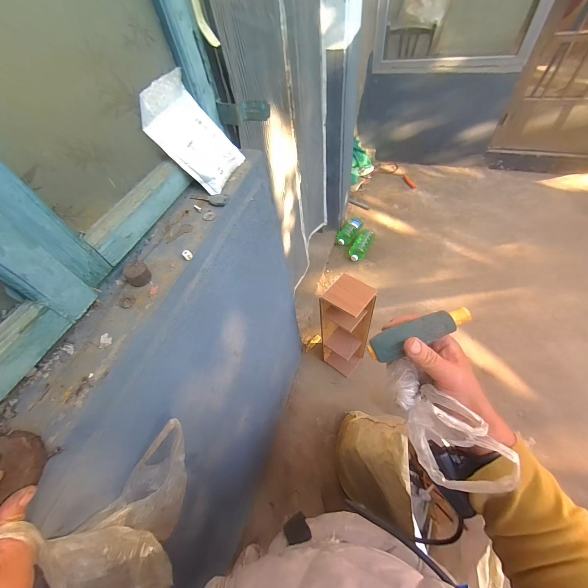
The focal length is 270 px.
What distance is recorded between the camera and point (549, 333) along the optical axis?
135.3 cm

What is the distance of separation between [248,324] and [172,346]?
0.950 feet

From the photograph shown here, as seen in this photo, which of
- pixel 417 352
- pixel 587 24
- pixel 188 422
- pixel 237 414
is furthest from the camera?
pixel 587 24

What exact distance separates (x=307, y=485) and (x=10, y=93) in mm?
1346

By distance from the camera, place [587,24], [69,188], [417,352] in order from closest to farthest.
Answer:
[417,352] < [69,188] < [587,24]

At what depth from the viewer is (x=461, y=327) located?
1.49m

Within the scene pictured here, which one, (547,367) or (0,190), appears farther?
(547,367)

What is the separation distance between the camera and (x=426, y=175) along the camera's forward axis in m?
2.32

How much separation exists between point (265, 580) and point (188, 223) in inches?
18.69

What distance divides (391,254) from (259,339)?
133.4cm

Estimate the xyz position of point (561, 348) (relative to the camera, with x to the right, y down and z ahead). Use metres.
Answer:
(1.319, 0.269, 1.325)

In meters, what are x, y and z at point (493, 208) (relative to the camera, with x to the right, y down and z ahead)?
(1.513, -0.645, 2.034)

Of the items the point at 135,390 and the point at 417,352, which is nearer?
the point at 417,352

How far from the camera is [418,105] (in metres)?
2.18

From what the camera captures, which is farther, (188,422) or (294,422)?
(294,422)

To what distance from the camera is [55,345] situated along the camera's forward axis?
34.8 centimetres

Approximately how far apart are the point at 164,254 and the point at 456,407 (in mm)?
453

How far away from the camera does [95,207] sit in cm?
39.4

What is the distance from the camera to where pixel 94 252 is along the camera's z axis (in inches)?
14.77

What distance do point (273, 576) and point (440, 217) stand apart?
7.408 feet

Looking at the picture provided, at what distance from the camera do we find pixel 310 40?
1103mm

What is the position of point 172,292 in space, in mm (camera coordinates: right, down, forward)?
(-187, -3, 411)

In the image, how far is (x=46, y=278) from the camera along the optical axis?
310 mm
